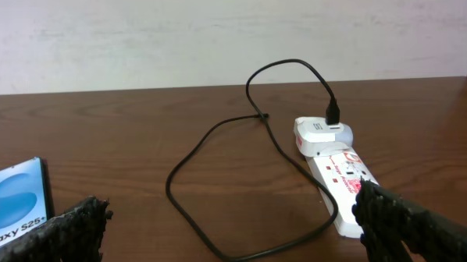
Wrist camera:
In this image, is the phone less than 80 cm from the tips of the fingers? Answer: Yes
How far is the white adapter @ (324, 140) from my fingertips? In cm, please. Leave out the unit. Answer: 26.6
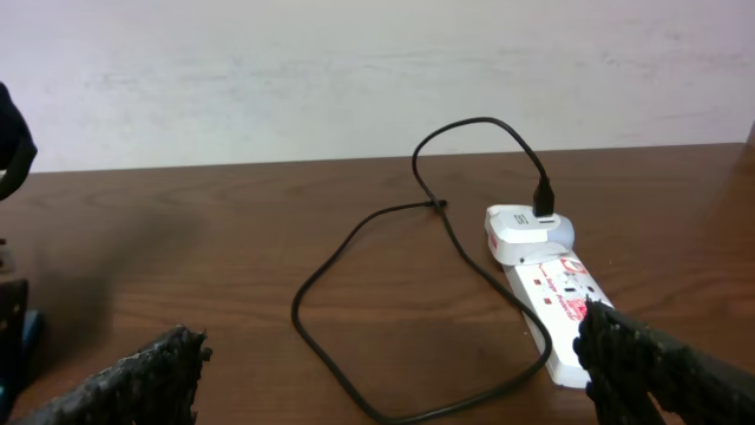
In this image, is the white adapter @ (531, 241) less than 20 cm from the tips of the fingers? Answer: No
